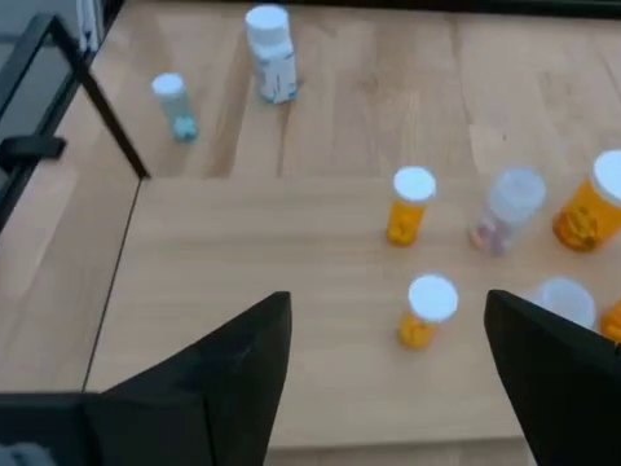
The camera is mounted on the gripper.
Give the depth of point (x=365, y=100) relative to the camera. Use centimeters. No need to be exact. Approximately 45 centimeters.
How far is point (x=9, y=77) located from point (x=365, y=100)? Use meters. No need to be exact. roughly 0.33 meters
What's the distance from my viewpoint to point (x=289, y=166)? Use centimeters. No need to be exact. 41 centimeters or so.
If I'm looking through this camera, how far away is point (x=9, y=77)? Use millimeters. About 202 millimeters from the camera.
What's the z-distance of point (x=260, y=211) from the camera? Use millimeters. Its depth is about 323 millimeters.
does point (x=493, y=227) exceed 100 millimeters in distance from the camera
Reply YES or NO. YES
